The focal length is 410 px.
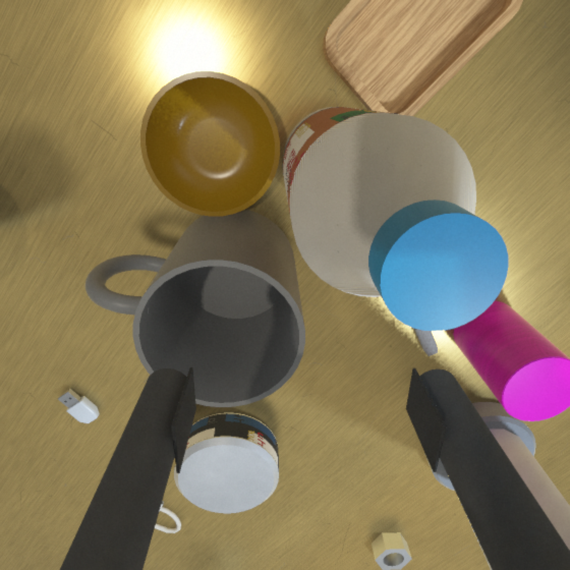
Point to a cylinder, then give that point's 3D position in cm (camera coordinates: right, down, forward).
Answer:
(516,362), at (14.1, 4.7, 25.0)

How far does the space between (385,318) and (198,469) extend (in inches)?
7.42

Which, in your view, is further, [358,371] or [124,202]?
[358,371]

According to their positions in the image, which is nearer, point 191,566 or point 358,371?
point 358,371

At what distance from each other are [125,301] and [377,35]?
0.203m

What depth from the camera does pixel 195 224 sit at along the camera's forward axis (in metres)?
0.262

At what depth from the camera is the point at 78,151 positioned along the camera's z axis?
0.845ft

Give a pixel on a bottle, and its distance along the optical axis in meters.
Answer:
(419, 242), 0.093 meters

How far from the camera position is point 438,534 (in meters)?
0.422

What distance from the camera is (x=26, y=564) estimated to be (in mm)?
420

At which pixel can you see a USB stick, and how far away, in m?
[79, 406], 0.329 m

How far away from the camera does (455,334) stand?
31.8 cm

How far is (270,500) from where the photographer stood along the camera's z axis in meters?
0.393

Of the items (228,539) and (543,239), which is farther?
(228,539)

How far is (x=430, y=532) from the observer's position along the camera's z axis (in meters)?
0.420

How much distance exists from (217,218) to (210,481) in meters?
0.215

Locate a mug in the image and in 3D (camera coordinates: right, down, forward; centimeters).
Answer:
(216, 307), at (-5.0, 1.7, 30.2)

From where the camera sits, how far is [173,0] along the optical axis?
22.7cm

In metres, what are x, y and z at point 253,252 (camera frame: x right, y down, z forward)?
(-0.016, -0.016, 0.207)

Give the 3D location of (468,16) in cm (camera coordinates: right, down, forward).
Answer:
(10.3, -15.1, 23.2)

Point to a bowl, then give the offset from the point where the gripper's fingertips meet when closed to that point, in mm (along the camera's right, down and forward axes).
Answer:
(210, 144), offset (-52, -120, 122)

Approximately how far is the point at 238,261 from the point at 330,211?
73 millimetres

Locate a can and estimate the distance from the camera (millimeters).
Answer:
(229, 463), 324 millimeters
